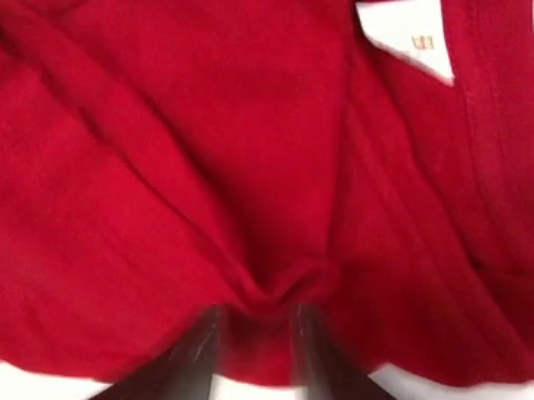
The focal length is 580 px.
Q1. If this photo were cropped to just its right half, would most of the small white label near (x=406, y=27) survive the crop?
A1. yes

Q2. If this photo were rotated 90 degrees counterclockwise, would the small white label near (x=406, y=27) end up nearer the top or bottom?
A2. top

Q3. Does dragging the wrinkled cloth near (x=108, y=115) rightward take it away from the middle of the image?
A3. no

